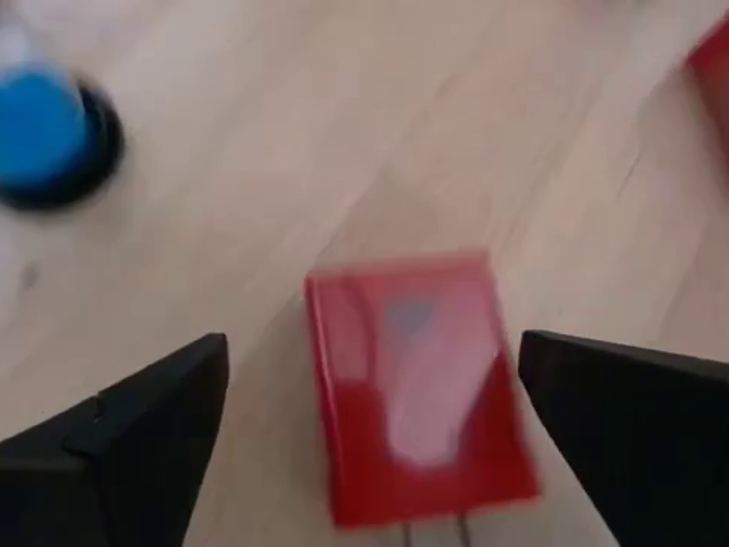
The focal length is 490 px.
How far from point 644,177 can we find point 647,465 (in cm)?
11.7

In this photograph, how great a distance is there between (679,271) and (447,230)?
71mm

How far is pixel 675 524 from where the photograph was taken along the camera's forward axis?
0.226 ft

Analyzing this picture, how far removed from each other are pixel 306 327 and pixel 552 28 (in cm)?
13.7

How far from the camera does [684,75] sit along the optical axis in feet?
0.579

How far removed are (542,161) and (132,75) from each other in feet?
0.441

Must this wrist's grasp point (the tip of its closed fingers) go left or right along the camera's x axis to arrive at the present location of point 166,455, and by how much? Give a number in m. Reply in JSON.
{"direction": "left", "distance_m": 0.035}

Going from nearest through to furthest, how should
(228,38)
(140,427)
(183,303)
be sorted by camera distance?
(140,427) < (183,303) < (228,38)

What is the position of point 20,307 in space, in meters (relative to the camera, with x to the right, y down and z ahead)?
(-0.094, 0.009, 0.129)

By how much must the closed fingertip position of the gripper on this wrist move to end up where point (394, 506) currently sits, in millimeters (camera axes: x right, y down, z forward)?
(2, 28, -11)

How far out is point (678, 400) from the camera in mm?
68

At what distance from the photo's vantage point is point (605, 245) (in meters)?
0.154

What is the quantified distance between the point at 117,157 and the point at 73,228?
25mm

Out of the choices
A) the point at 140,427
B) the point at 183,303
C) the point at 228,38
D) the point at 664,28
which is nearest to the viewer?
the point at 140,427

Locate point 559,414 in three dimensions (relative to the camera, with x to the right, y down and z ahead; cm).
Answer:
(3.7, 2.6, 9.5)

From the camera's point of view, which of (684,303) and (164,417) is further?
(684,303)

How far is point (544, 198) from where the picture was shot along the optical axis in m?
0.156

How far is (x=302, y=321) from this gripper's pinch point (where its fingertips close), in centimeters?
3.4

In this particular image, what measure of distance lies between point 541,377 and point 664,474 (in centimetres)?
3.2

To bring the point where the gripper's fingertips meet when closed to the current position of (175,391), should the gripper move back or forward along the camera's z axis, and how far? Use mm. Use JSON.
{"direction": "back", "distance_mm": 30}

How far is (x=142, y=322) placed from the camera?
0.131 metres

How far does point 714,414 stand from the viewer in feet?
0.209

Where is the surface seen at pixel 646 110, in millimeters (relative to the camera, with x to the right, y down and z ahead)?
(94, -55, 171)

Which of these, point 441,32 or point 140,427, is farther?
point 441,32

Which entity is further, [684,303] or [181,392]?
[684,303]

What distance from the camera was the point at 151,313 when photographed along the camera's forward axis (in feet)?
0.434

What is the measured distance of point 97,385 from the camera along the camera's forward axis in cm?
12.5
